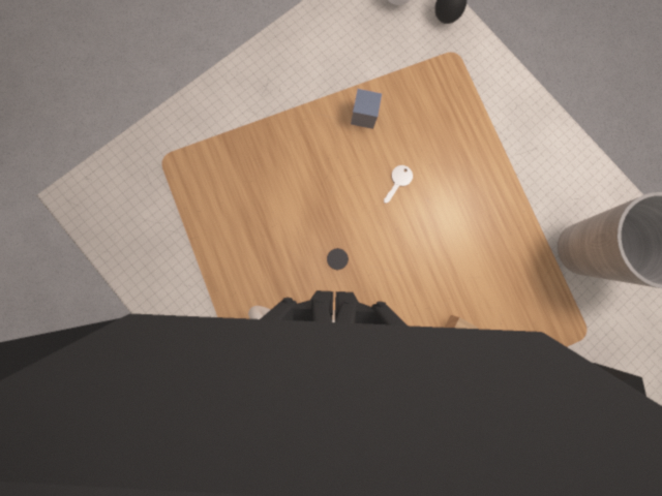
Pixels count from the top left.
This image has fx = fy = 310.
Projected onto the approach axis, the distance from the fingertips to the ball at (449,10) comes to 20.3 centimeters.
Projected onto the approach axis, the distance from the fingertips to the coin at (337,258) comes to 15.1 centimeters.
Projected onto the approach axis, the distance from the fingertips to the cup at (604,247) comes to 10.6 centimeters.
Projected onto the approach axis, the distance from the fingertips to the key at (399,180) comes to 17.4 centimeters.
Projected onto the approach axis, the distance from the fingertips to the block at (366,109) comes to 16.5 centimeters.
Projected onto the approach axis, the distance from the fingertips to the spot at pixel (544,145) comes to 20.1 centimeters.
